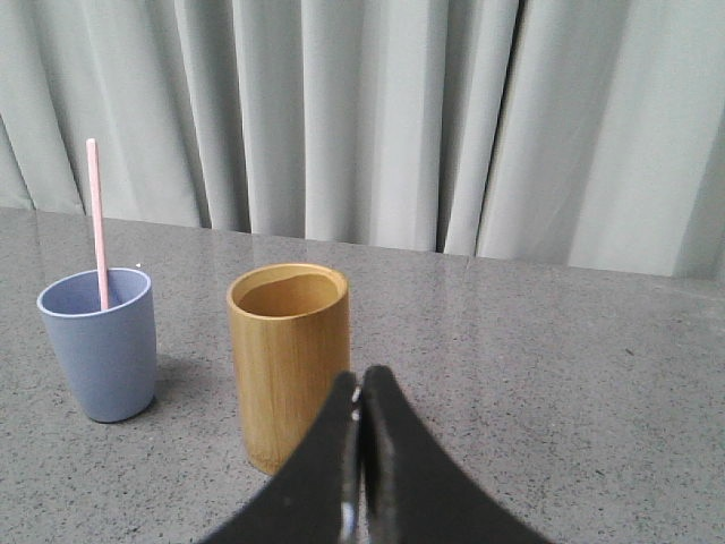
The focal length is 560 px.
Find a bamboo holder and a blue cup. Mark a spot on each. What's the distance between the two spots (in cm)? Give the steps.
Bamboo holder: at (288, 297), depth ≈ 41.2 cm
Blue cup: at (104, 348), depth ≈ 40.2 cm
Difference in the image plane ≈ 13.5 cm
Depth difference = 41.2 - 40.2 = 1.0 cm
Distance = √(difference in the image plane² + depth difference²) = √(13.5² + 1.0²) = 13.5 cm
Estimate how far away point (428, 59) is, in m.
0.652
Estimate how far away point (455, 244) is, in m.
0.741
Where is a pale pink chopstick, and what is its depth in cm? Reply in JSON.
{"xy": [92, 147], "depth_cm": 45.2}
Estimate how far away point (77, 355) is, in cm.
40.4
